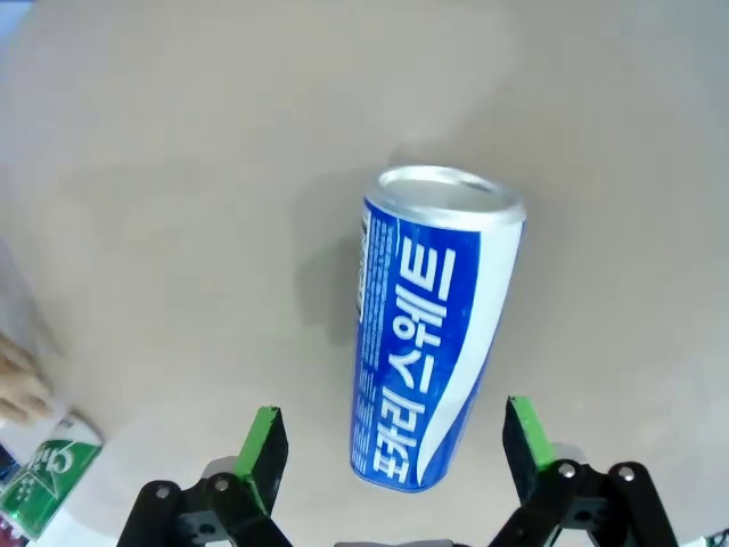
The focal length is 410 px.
(1) To drag the green can at (47, 479) across to the blue-white metal can at (441, 227), does it go up or down in the image?
Solution: up
(2) With fingers that open to 2.4 cm, is the blue-white metal can at (441, 227) too wide for the gripper to close around it? (Y/N)
Solution: Y
(3) would the blue-white metal can at (441, 227) travel farther from the camera or closer to it on its way to the green can at (47, 479)?
Solution: farther
(4) From the camera's view, to reach the blue-white metal can at (441, 227), which way must the green can at (47, 479) travel horizontally?
Solution: right
